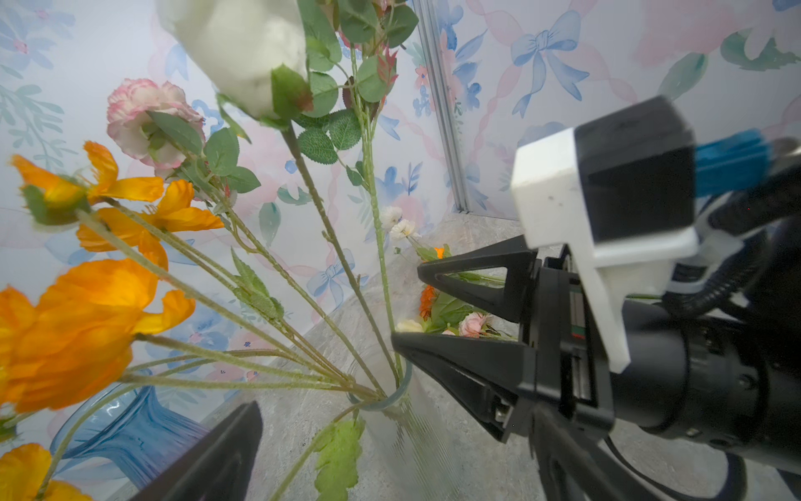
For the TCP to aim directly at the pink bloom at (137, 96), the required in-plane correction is 21.9 cm left and 9.5 cm up.
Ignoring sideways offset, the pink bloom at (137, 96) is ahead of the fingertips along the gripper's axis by 21.8 cm.
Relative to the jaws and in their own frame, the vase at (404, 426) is 1.3 cm right, 17.5 cm down and 11.5 cm forward.
